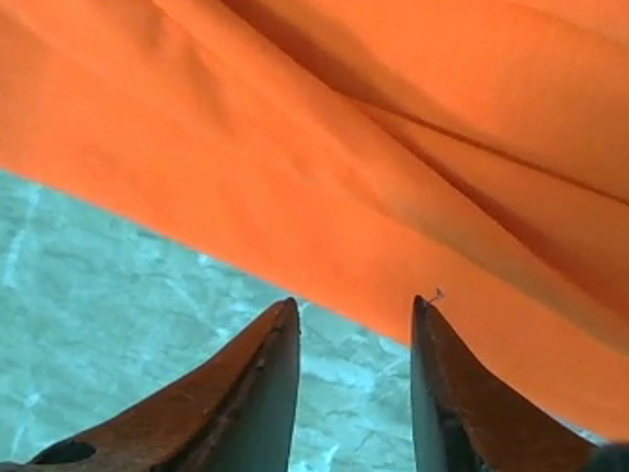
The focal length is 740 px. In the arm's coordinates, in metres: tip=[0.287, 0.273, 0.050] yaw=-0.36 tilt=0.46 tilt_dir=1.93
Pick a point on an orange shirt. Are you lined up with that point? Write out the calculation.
Orange shirt: at (586, 57)
Spot straight below the gripper: (399, 239)
Error right in the image ≈ 0.037 m
Error up in the image ≈ 0.046 m
Image right, in the arm's axes = (cos(yaw), sin(yaw)) = (cos(-0.36), sin(-0.36)) = (0.936, -0.352)
Image up, in the arm's axes = (-sin(yaw), cos(yaw)) = (0.352, 0.936)
Move = error right × image right + error up × image up = 0.037 × (0.936, -0.352) + 0.046 × (0.352, 0.936) = (0.051, 0.030) m
Goal = tip + move = (0.287, 0.273) + (0.051, 0.030) = (0.338, 0.303) m
Length of the move = √(0.051² + 0.030²) = 0.059 m
Lined up (within 0.02 m)? 0.059 ≥ 0.02, so no
